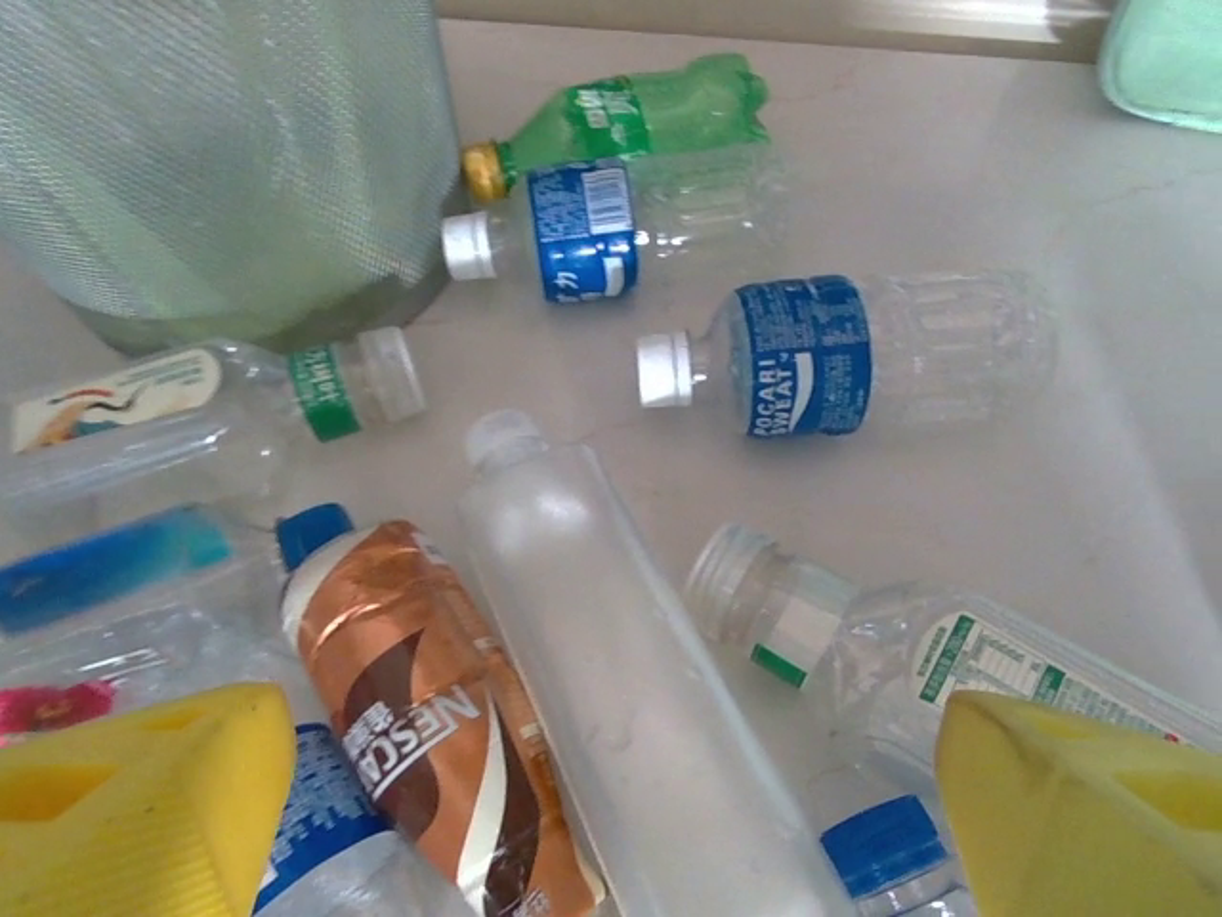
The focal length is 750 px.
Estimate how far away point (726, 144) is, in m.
0.379
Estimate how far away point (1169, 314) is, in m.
0.351
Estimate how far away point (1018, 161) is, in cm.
41.6
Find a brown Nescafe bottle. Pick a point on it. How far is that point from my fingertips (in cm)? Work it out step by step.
Where the fingertips would meet: at (618, 726), depth: about 9.4 cm
Brown Nescafe bottle: at (449, 734), depth: about 21.7 cm
Ahead = object depth - fingertip depth = 21.7 - 9.4 = 12.3 cm
Right of the fingertips: about -4.7 cm
Down from the fingertips: about 4.6 cm
Distance = sqrt(ahead^2 + right^2 + down^2) = sqrt(12.3^2 + (-4.7)^2 + 4.6^2) = 13.9 cm
